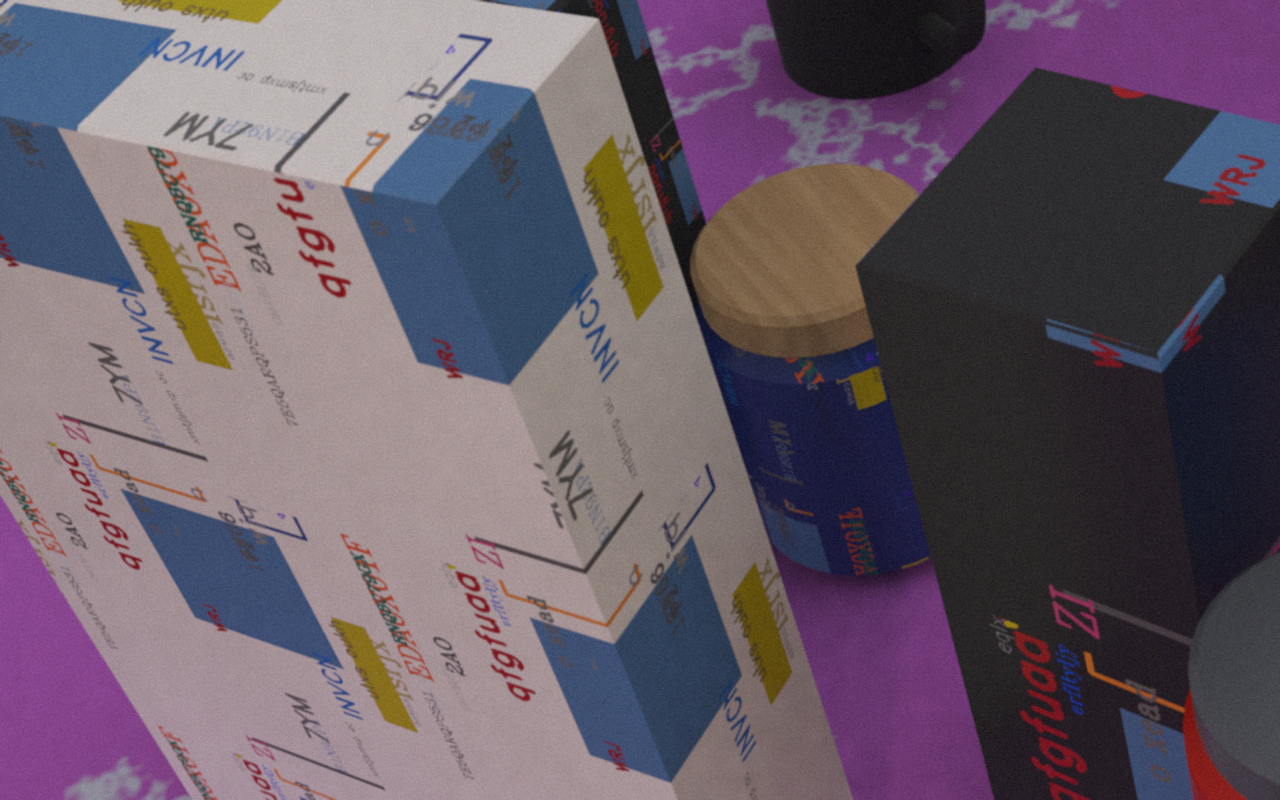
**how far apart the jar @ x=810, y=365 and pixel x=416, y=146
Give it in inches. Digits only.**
9.1

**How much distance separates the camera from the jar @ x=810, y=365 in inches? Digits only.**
24.8

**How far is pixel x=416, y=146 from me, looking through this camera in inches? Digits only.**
16.4

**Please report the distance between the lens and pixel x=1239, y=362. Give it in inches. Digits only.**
18.3

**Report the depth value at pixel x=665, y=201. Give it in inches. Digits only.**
26.3

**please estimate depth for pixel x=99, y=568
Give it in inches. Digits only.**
23.5

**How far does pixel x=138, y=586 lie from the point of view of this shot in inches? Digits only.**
23.3

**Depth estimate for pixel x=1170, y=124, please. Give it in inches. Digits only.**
19.0

